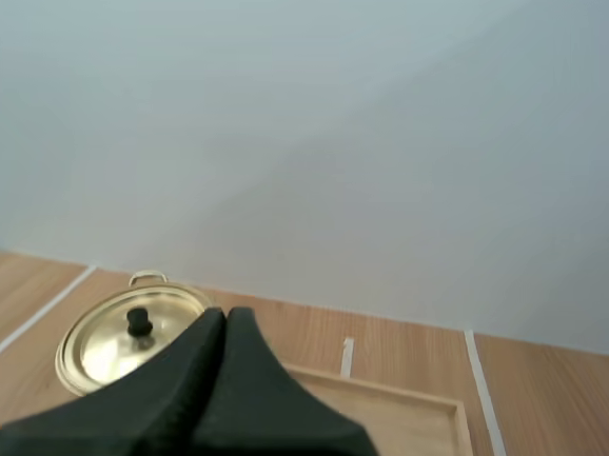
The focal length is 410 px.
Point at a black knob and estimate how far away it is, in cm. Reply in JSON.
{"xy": [139, 326], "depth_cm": 44.6}
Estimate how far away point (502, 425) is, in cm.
44.7
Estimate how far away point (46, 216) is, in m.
0.691
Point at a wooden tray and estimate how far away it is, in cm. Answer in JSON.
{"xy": [413, 427], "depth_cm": 43.4}
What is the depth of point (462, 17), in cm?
42.0
